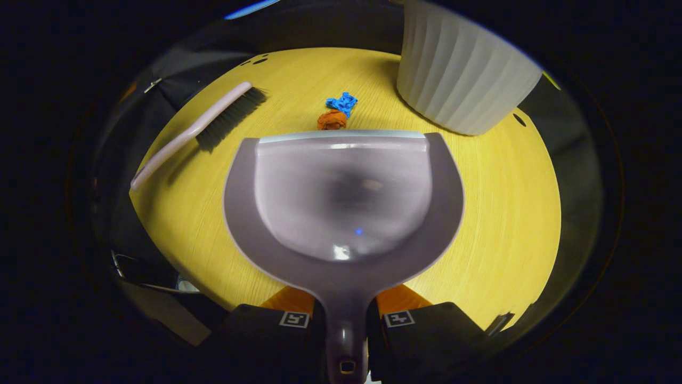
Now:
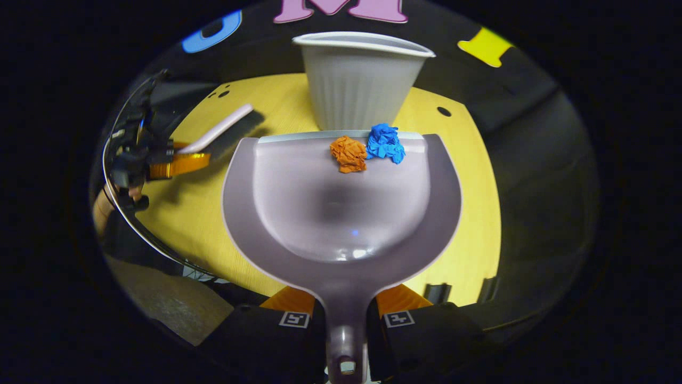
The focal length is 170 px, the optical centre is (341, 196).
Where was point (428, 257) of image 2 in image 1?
on the gripper
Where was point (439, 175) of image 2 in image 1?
moved
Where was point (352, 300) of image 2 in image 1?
on the gripper
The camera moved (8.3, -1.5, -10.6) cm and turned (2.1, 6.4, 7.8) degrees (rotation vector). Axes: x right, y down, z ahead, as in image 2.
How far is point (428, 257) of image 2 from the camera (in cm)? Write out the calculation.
Same point in image 1: it moves with the camera, so can't triangulate
Estimated depth ≈ 10.6 cm
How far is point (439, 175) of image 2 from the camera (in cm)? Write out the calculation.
Same point in image 1: it moved, so can't triangulate
Estimated depth ≈ 14.8 cm
